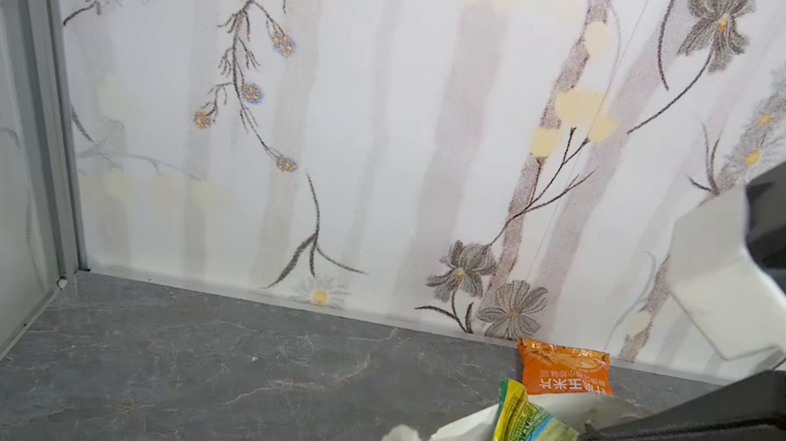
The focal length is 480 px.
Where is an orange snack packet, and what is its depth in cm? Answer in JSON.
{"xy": [561, 369], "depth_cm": 63.1}
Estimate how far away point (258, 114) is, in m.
0.542
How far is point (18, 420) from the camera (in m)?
0.418
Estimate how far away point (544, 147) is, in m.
0.595
